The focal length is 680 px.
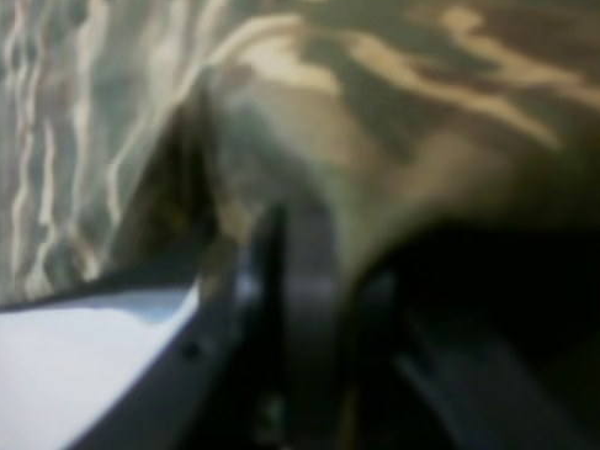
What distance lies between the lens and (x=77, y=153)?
332 millimetres

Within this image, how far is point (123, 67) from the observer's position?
31.5 cm

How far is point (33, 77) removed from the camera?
376 mm

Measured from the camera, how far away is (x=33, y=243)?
35.1cm

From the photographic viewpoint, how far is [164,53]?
29.4 centimetres

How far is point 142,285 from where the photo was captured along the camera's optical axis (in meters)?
0.278

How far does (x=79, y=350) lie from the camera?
0.313 m

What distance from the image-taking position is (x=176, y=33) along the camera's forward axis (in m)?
0.290

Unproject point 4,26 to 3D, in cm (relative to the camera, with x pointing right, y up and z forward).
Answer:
(-16.9, 11.2, 41.0)

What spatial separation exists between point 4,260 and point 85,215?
0.086 m

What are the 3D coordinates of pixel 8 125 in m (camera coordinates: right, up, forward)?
(-0.162, 0.054, 0.391)

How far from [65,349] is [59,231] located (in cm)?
5.7

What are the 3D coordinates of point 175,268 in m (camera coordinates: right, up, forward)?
(-0.046, -0.017, 0.257)

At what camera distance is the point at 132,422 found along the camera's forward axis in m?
0.071
